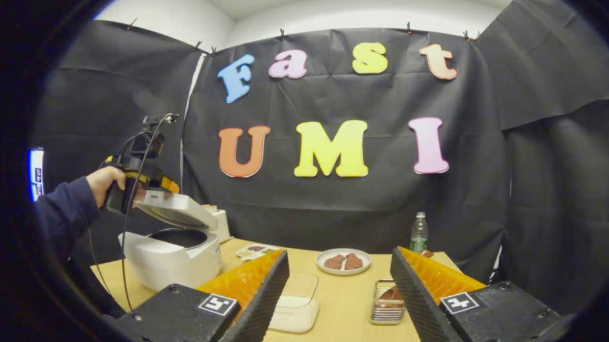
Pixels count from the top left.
measured depth of the surface at (458, 162) ... 75.0cm
measured depth of the surface at (485, 262) ... 64.8cm
measured depth of the surface at (343, 192) ... 91.0cm
measured depth of the surface at (249, 32) ... 121.9cm
measured depth of the surface at (431, 90) ... 82.5cm
measured depth of the surface at (300, 157) ... 100.4cm
direct distance the surface at (249, 32)–the surface at (343, 192) ... 150.3cm
